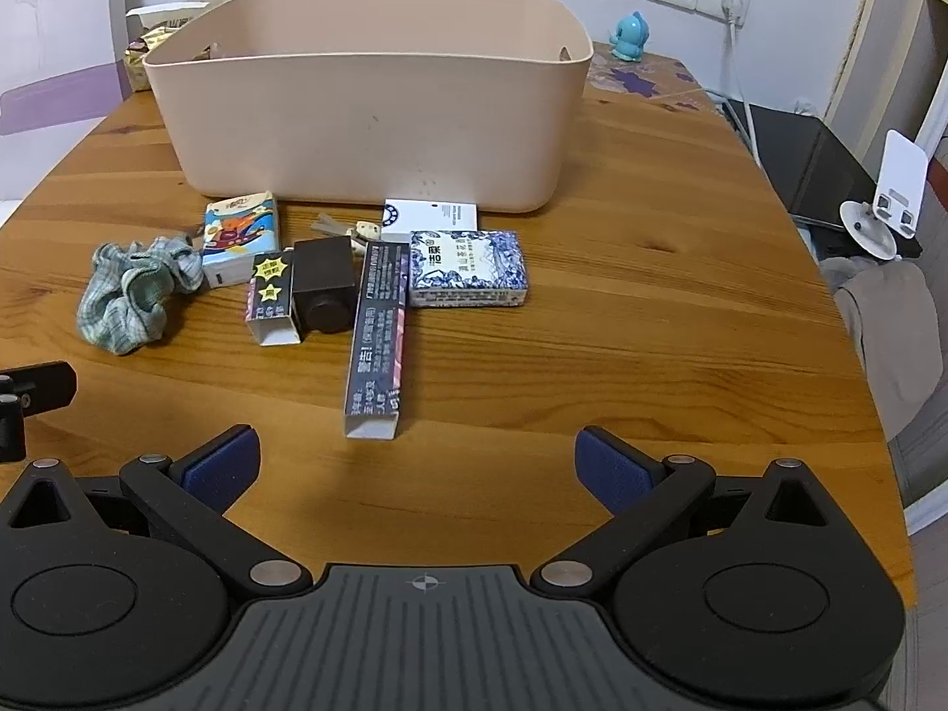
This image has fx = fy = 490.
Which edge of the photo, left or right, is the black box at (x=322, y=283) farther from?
right
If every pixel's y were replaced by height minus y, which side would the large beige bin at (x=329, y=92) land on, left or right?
left
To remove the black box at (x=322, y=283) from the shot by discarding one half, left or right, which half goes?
left
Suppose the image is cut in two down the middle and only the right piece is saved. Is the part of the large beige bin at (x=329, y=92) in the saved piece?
no
